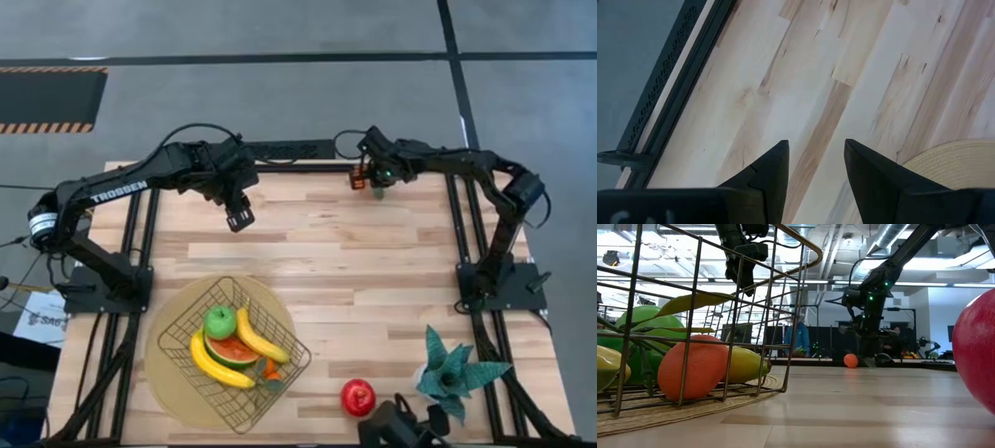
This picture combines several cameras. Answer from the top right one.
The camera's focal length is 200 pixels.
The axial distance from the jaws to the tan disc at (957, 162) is 14.8cm.
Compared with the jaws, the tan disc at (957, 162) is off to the right.
